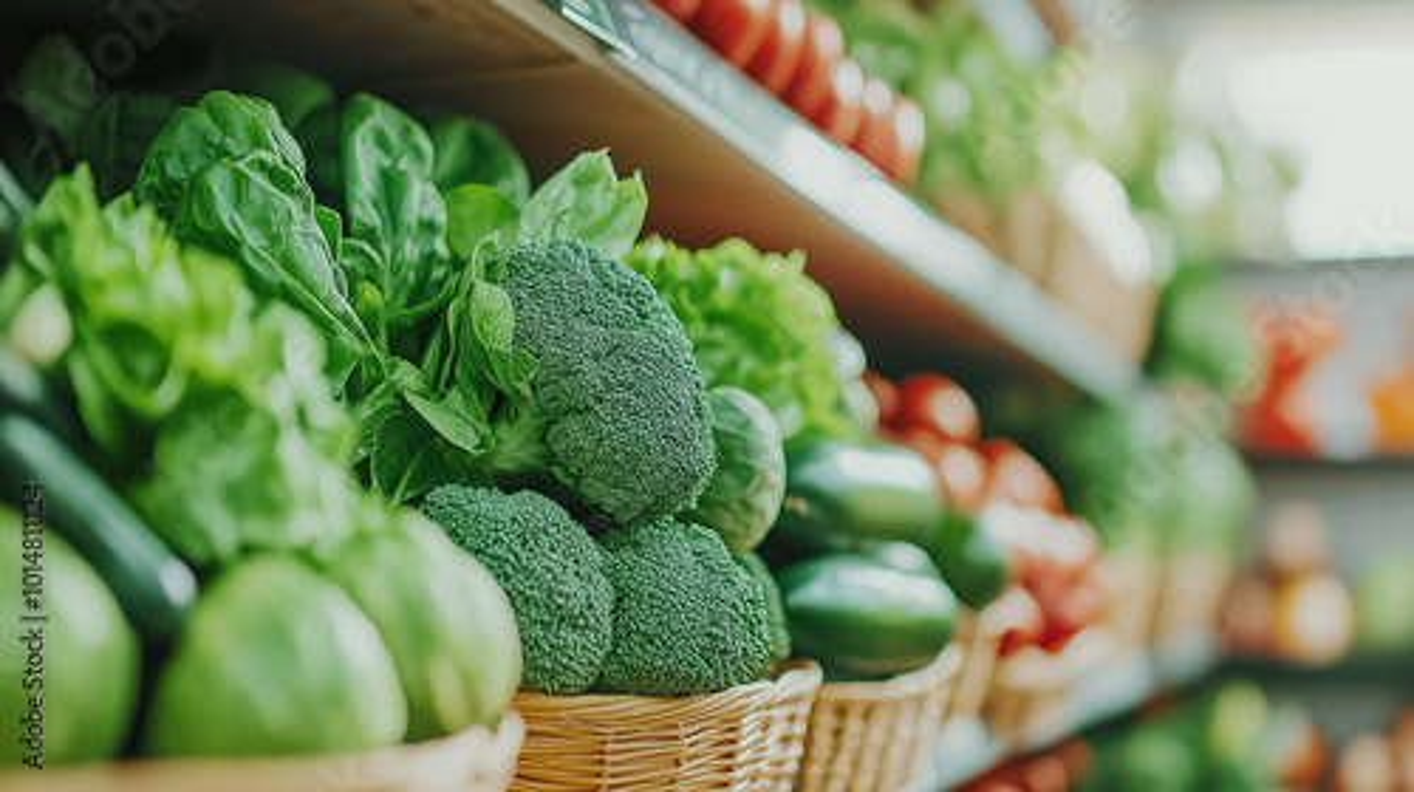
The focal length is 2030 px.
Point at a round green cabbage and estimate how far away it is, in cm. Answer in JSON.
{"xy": [275, 671], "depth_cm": 83.9}
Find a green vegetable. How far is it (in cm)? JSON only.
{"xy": [583, 383], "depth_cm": 107.5}
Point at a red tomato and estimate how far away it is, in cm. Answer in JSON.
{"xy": [815, 63], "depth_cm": 145.7}
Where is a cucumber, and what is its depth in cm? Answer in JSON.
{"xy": [866, 615], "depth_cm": 126.3}
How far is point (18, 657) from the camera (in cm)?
79.9
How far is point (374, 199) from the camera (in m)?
1.125
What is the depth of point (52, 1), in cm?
109.4
